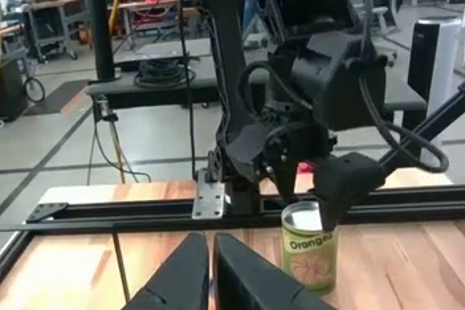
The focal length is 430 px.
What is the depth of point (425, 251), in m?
0.58
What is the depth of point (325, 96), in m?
0.36
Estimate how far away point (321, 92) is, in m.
0.36
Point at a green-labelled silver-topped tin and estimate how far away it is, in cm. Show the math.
Pixel: (311, 248)
Edge pixels: (282, 247), (335, 247)
Span in the image = 335 - 282 = 53 px
Actual span: about 6.2 cm
Distance from the camera = focal length * actual span / span in the image = 430 * 6.2 / 53 = 50.3 cm
